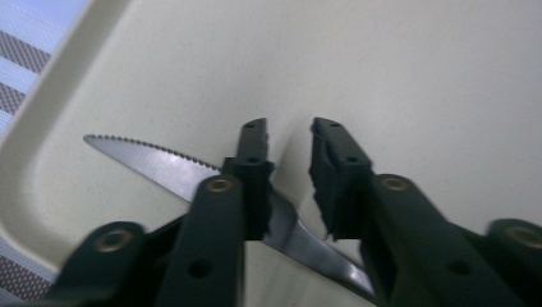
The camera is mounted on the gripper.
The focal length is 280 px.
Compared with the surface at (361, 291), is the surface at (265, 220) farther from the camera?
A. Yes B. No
B. No
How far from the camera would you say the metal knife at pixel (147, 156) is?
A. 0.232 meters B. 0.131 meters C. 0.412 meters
B. 0.131 meters
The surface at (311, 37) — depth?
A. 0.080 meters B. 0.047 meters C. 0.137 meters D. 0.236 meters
C. 0.137 meters
